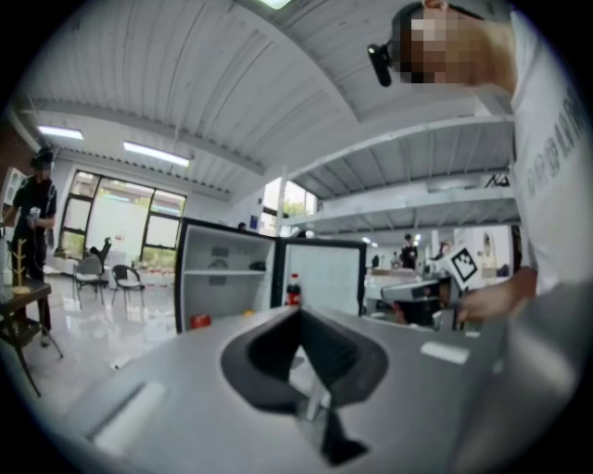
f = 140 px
Query: Along the viewing direction, how far away is the spot at (199, 256)?
[A] 0.575 meters [B] 0.262 meters
Result: [A] 0.575 meters
Query: Which one is farther, camera-wise: the apple seen at (199, 321) or the spot at (303, 314)?
[A] the spot at (303, 314) [B] the apple seen at (199, 321)
Result: [B] the apple seen at (199, 321)
Query: Need depth of the spot at (202, 299) from the camera.
[A] 0.558 meters [B] 1.122 meters
Result: [A] 0.558 meters
Query: Work out which of the spot at (197, 214) and the spot at (281, 216) is closer to the camera.
[A] the spot at (281, 216) [B] the spot at (197, 214)
Result: [A] the spot at (281, 216)
Query: Would you say the spot at (306, 152) or the spot at (177, 178) is farther from the camera?
[A] the spot at (177, 178) [B] the spot at (306, 152)
Result: [A] the spot at (177, 178)
Query: Let me check the distance from the spot at (202, 299) to the apple seen at (199, 321).
[A] 0.281 meters [B] 0.181 meters
Result: [B] 0.181 meters
